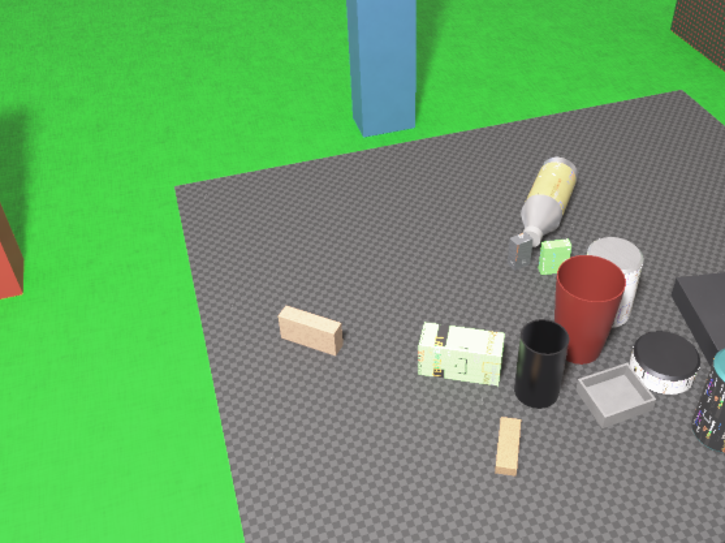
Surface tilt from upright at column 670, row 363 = 90 degrees
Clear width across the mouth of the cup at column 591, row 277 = 0.083 m
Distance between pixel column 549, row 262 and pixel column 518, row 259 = 0.046 m
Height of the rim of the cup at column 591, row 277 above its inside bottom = 0.123 m
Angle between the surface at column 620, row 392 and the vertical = 90 degrees
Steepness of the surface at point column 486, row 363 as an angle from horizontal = 90 degrees
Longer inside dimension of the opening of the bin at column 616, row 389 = 0.068 m
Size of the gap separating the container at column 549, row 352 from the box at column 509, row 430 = 0.033 m
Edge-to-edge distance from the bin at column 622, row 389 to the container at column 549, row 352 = 0.022 m
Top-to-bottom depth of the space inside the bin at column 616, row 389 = 0.019 m
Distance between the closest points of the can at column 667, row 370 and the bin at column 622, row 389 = 0.006 m
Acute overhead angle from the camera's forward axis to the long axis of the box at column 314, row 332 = 62 degrees
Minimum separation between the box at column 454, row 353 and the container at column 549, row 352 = 0.020 m
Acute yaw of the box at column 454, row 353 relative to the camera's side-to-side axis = 13 degrees
